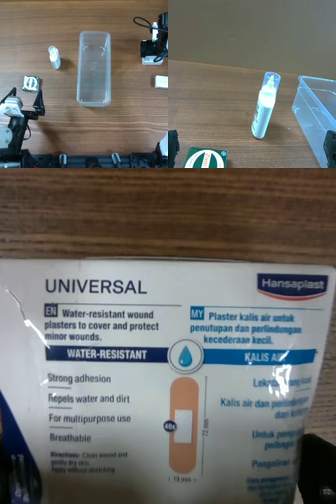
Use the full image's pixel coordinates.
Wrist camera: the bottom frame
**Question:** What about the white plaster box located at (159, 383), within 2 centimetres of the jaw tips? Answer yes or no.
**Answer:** no

